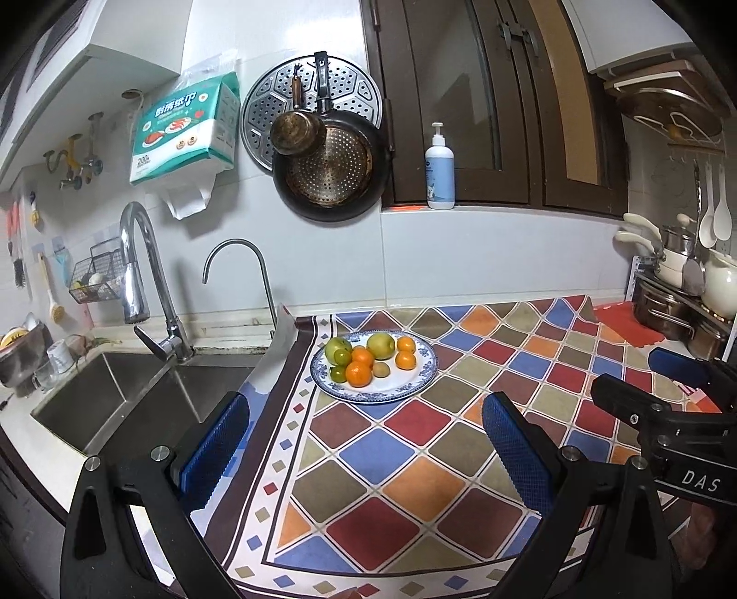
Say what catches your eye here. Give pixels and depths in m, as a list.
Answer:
- chequered cloth [415, 452]: 0.308 m
- soap bottle [440, 171]: 0.500 m
- blue-rimmed white plate [415, 383]: 0.420 m
- steel sink [138, 392]: 0.463 m
- tissue pack [184, 134]: 0.365 m
- kiwi [381, 369]: 0.449 m

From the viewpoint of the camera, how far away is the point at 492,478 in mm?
255

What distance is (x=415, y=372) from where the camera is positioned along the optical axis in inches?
17.80

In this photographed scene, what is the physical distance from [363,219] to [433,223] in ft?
0.463

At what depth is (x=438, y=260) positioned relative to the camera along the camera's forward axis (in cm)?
57.2

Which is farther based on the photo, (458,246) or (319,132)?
(458,246)

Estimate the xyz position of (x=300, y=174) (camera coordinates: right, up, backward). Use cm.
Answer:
(-12.0, 25.4, -46.7)

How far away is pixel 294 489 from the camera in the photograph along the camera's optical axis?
26.9cm

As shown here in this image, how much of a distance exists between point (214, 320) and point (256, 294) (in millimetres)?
145

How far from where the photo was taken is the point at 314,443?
1.099 feet

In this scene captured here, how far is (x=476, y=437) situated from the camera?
315mm

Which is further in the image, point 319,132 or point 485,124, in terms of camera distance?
point 485,124

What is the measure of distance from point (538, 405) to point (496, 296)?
0.306 m

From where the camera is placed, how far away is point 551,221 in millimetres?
517

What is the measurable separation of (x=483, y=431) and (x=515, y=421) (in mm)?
283

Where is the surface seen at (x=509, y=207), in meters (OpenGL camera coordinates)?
(0.340, 0.250, -0.575)

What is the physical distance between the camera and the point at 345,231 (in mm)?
553
